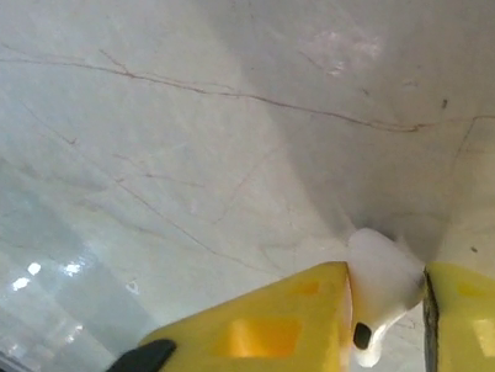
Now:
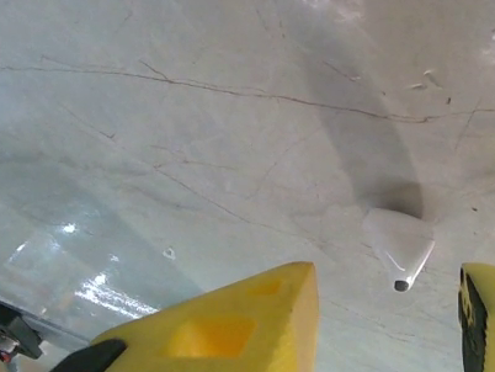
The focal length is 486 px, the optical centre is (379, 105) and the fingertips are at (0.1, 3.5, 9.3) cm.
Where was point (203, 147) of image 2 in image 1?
[167, 157]
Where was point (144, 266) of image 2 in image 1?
[108, 302]
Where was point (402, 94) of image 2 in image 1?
[388, 93]
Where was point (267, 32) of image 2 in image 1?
[235, 13]
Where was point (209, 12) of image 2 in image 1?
out of view
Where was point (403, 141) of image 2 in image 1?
[389, 155]
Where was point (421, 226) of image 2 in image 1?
[408, 266]
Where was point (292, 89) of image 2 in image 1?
[262, 86]
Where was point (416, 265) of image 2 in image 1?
[397, 315]
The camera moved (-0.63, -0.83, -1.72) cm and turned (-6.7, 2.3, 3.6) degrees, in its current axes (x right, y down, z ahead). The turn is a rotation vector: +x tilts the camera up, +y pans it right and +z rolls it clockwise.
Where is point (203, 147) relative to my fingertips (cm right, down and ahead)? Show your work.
Same point in image 1: (167, 157)
Lens distortion: small
Corrected for the turn = (167, 157) rotated by (6.7, -2.3, -3.6) degrees = (147, 114)
Shift in x = 147 - 203 = -56 px
Pixels from centre = 147 - 379 = -232 px
Depth = (focal length * move right - pixels from centre * move ahead) / shift = (486 * (-0.63) - (-232) * (-1.72)) / (-56) = (-306.18 - 399.04) / (-56) = -705.22 / (-56) = 12.6 cm
Right of the camera = (x - centre x) * depth / focal length = (203 - 379) * 12.6 / 486 = -4.6 cm
Down from the camera = (y - centre y) * depth / focal length = (147 - 105) * 12.6 / 486 = 1.1 cm
Offset = (right, down, depth) - fingertips = (-4.6, 1.1, 12.6) - (0.1, 3.5, 9.3) = (-4.7, -2.4, 3.3) cm
Is that point where the fingertips would close? no
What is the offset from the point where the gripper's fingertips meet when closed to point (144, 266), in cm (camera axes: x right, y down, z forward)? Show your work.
Same point in image 1: (108, 302)
Lens distortion: small
Corrected for the turn = (108, 302) rotated by (6.7, -2.3, -3.6) degrees = (105, 259)
Shift in x = 105 - 144 = -39 px
Pixels from centre = 105 - 379 = -274 px
Depth = (focal length * move right - pixels from centre * move ahead) / shift = (486 * (-0.63) - (-274) * (-1.72)) / (-39) = (-306.18 - 471.28) / (-39) = -777.46 / (-39) = 19.9 cm
Right of the camera = (x - centre x) * depth / focal length = (144 - 379) * 19.9 / 486 = -9.6 cm
Down from the camera = (y - centre y) * depth / focal length = (266 - 105) * 19.9 / 486 = 6.6 cm
Offset = (right, down, depth) - fingertips = (-9.6, 6.6, 19.9) - (0.1, 3.5, 9.3) = (-9.7, 3.1, 10.6) cm
Is that point where the fingertips would close? no
